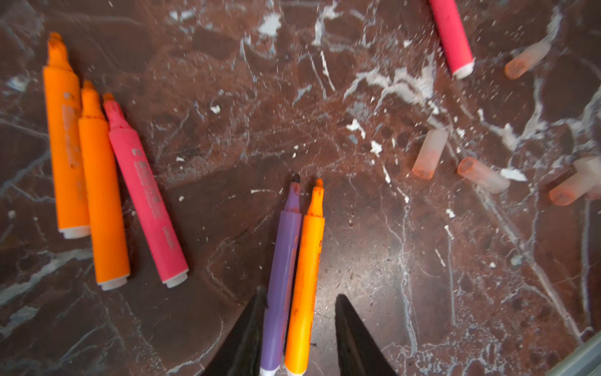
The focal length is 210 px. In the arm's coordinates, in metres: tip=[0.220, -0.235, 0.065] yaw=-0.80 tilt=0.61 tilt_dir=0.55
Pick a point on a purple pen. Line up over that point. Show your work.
Purple pen: at (289, 229)
Going straight down, the gripper lands at: (286, 278)
Error right in the image ≈ 0.002 m
Error up in the image ≈ 0.030 m
Image right, in the arm's axes = (cos(yaw), sin(yaw)) = (cos(-0.80), sin(-0.80)) = (0.697, -0.717)
Image up, in the arm's axes = (-sin(yaw), cos(yaw)) = (0.717, 0.697)
Move = error right * image right + error up * image up = 0.002 * (0.697, -0.717) + 0.030 * (0.717, 0.697) = (0.023, 0.019) m
Goal = tip + move = (0.220, -0.235) + (0.023, 0.019) = (0.243, -0.216) m
Length of the move = sqrt(0.023^2 + 0.019^2) = 0.030 m
Lined up before moving (within 0.02 m)? 0.030 >= 0.02, so no
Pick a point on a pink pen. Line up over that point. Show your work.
Pink pen: at (163, 244)
Going straight down, the gripper lands at: (286, 278)
Error right in the image ≈ -0.076 m
Error up in the image ≈ 0.022 m
Image right, in the arm's axes = (cos(yaw), sin(yaw)) = (cos(-0.80), sin(-0.80)) = (0.697, -0.717)
Image up, in the arm's axes = (-sin(yaw), cos(yaw)) = (0.717, 0.697)
Move = error right * image right + error up * image up = -0.076 * (0.697, -0.717) + 0.022 * (0.717, 0.697) = (-0.037, 0.070) m
Goal = tip + move = (0.220, -0.235) + (-0.037, 0.070) = (0.183, -0.165) m
Length of the move = sqrt((-0.037)^2 + 0.070^2) = 0.079 m
Lined up before moving (within 0.02 m)? 0.079 >= 0.02, so no
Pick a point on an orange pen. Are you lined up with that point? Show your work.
Orange pen: at (61, 81)
Going straight down, the gripper lands at: (286, 278)
Error right in the image ≈ -0.140 m
Error up in the image ≈ 0.115 m
Image right, in the arm's axes = (cos(yaw), sin(yaw)) = (cos(-0.80), sin(-0.80)) = (0.697, -0.717)
Image up, in the arm's axes = (-sin(yaw), cos(yaw)) = (0.717, 0.697)
Move = error right * image right + error up * image up = -0.140 * (0.697, -0.717) + 0.115 * (0.717, 0.697) = (-0.015, 0.181) m
Goal = tip + move = (0.220, -0.235) + (-0.015, 0.181) = (0.205, -0.054) m
Length of the move = sqrt((-0.015)^2 + 0.181^2) = 0.182 m
Lined up (within 0.02 m)? 0.182 >= 0.02, so no
